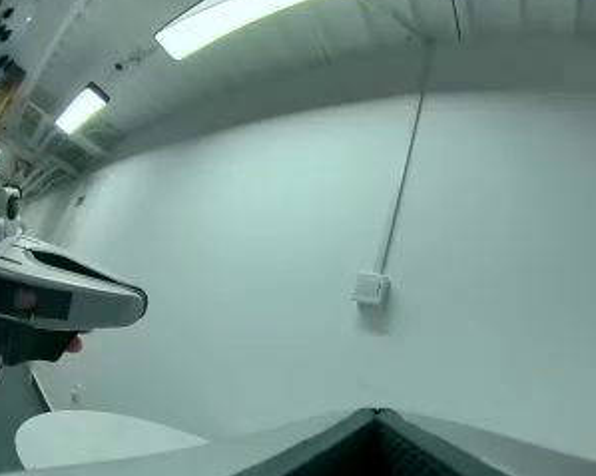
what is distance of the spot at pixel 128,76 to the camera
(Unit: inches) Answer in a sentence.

The range from the camera to the spot at pixel 128,76 is 88.9in.

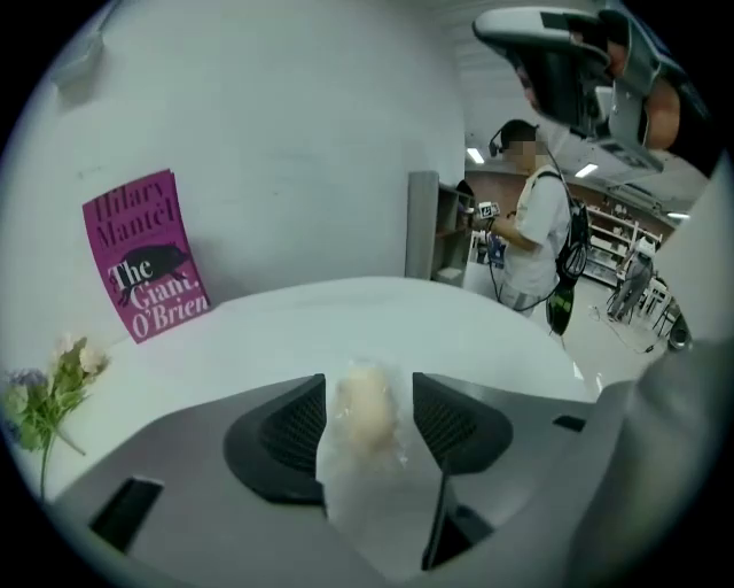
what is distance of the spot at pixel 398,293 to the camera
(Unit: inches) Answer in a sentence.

The range from the camera to the spot at pixel 398,293 is 11.3in.

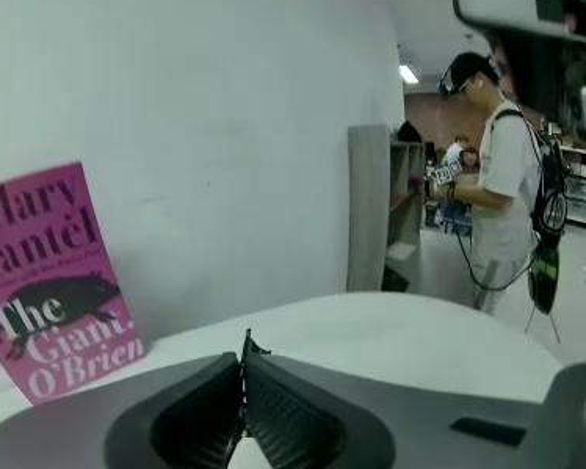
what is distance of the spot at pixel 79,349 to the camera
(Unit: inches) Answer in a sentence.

The range from the camera to the spot at pixel 79,349 is 6.9in.

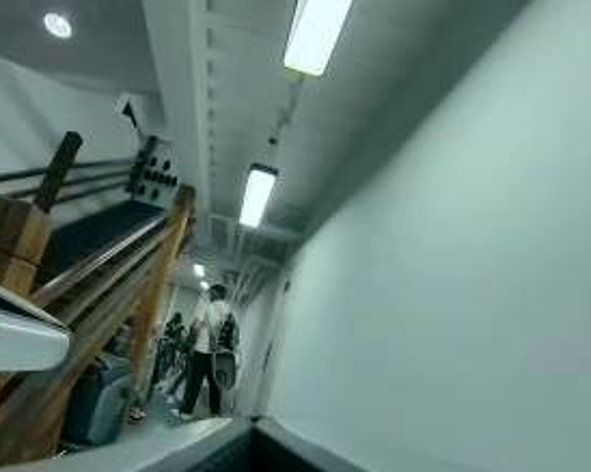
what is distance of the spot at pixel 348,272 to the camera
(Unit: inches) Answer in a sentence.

The range from the camera to the spot at pixel 348,272 is 72.7in.

